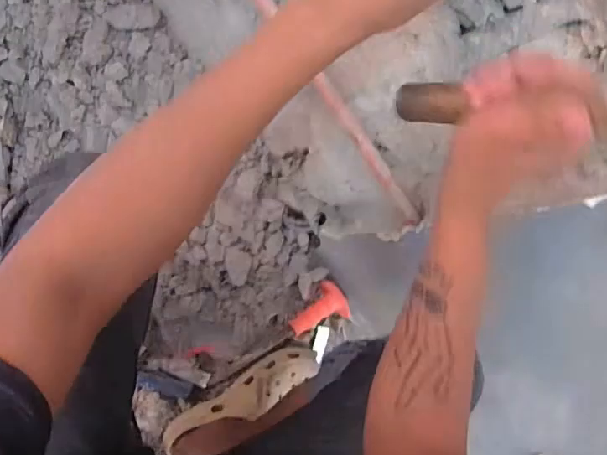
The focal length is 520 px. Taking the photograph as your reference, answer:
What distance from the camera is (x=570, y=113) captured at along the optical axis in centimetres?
23.7

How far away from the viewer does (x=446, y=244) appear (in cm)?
34.7

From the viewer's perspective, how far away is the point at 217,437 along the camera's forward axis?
700 mm

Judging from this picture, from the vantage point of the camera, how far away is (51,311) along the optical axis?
24.3 cm

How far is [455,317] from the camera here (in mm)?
358

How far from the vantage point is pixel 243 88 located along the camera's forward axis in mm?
300
